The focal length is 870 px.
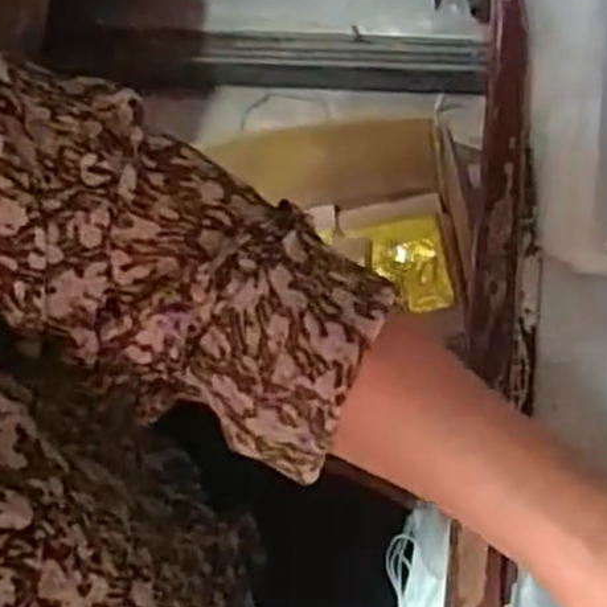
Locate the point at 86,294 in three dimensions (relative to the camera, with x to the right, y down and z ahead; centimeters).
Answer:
(-7.3, -0.4, 31.5)

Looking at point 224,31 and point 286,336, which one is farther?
point 224,31

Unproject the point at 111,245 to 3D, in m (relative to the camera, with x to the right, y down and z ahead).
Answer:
(-0.064, -0.020, 0.310)

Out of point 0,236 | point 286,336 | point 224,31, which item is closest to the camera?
point 0,236

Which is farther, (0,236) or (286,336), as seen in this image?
(286,336)

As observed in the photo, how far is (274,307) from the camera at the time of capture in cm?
30.3

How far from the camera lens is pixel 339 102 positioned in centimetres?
135.0

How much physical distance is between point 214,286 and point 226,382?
34 millimetres

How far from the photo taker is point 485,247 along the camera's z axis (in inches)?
15.89

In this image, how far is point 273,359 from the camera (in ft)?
1.00

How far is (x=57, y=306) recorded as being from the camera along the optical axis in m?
0.31

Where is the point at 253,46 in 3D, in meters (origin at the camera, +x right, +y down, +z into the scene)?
(-0.071, -0.376, 1.279)

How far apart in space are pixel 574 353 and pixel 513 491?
130 millimetres

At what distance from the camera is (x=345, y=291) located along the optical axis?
1.008 ft

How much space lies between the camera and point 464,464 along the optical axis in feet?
0.92

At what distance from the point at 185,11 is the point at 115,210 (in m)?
1.05

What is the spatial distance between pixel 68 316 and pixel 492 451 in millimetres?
152

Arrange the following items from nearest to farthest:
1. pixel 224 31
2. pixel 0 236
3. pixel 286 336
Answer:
pixel 0 236, pixel 286 336, pixel 224 31

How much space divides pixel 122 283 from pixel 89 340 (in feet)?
0.08

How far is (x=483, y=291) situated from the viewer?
0.40 m

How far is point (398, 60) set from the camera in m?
1.25
